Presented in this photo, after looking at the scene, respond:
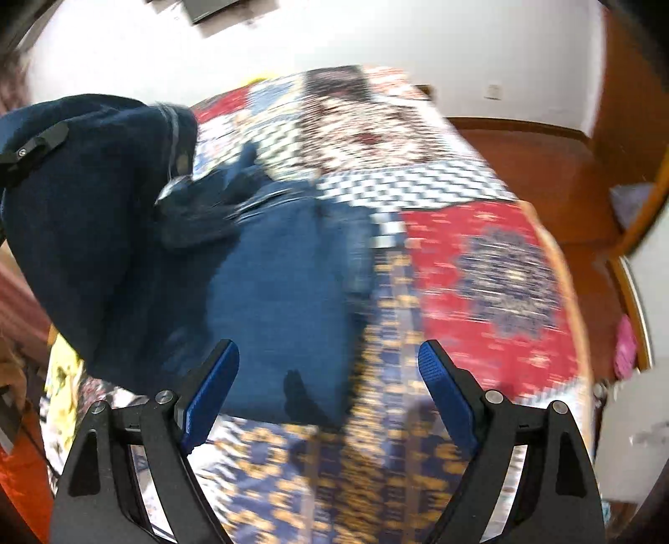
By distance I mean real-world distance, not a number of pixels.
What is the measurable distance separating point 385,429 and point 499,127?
1731mm

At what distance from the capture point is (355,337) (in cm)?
19.2

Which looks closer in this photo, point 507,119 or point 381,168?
point 381,168

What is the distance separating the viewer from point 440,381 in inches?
3.38

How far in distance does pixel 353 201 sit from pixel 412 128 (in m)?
0.222

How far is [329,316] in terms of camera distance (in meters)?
0.193

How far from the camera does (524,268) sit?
0.612 ft

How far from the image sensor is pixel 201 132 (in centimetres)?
48.0

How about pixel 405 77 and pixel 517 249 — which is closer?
pixel 517 249

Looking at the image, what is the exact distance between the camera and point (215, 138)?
0.474 metres

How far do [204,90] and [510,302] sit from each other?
1577 millimetres

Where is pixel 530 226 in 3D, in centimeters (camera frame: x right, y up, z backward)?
(22.4, 5.6, -21.4)

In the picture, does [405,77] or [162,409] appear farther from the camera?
[405,77]

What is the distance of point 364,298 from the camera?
21.1 centimetres

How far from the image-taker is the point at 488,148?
3.476ft

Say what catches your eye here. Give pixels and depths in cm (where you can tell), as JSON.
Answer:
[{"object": "wooden floor", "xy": [544, 159]}, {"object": "bedspread", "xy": [494, 268], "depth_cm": 19.6}, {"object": "jeans", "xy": [284, 301]}]

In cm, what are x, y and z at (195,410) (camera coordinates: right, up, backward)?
(-4.1, -4.1, -6.4)

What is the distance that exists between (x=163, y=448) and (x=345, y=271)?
187 millimetres
